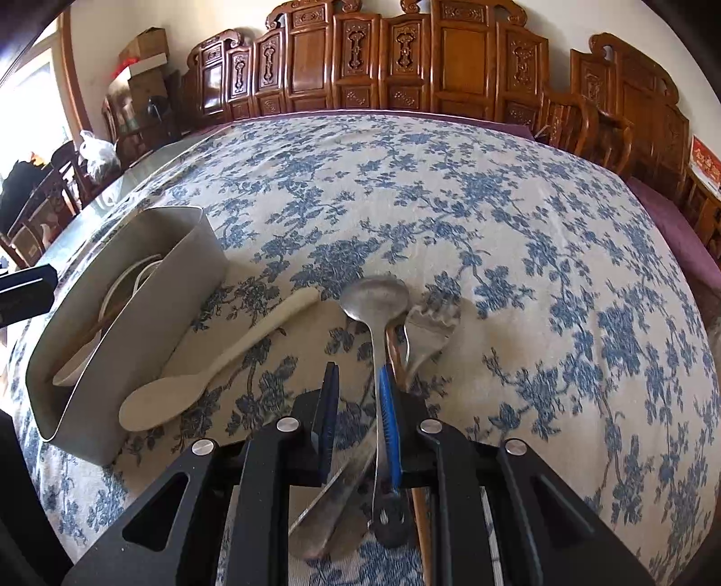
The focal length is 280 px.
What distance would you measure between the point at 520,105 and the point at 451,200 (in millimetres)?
1007

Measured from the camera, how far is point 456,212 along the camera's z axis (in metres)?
0.237

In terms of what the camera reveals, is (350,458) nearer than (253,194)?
Yes

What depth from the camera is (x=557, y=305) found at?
164 mm

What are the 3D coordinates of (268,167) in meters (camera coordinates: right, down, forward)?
(-0.128, -0.194, 0.345)

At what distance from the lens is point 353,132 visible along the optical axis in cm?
41.0

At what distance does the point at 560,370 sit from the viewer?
0.134 meters

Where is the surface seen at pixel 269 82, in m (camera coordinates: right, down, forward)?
(-0.467, -1.154, 1.048)

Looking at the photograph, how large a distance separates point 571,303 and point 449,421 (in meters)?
0.133

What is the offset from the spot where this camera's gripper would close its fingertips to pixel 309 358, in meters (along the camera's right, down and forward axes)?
(-0.030, -0.005, 0.027)

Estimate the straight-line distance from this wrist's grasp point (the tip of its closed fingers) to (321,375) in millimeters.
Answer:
30

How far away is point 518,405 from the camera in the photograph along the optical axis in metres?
0.126

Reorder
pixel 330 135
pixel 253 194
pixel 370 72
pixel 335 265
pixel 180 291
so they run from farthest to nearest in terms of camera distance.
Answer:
pixel 370 72 > pixel 330 135 > pixel 253 194 > pixel 335 265 > pixel 180 291

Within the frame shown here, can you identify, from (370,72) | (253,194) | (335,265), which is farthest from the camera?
(370,72)

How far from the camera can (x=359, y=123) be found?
0.450 meters

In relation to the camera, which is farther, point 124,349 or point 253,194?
point 253,194

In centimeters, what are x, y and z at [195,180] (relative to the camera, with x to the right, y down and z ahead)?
(-26.8, -20.3, 36.6)

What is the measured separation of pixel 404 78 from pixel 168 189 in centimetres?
103.5

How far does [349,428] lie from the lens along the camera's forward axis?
13.0 cm

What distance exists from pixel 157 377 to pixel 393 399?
0.162 meters

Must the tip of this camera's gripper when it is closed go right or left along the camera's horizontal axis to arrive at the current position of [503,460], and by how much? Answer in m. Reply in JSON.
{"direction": "right", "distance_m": 0.039}

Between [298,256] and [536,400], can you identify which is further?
[298,256]

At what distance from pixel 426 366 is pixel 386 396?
0.055 metres

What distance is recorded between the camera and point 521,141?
39.0 centimetres

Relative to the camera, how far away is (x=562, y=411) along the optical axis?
0.118 m

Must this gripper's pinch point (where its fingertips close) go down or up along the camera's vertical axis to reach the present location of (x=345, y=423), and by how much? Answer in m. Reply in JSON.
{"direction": "down", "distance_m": 0.023}

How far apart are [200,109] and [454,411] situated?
2043mm
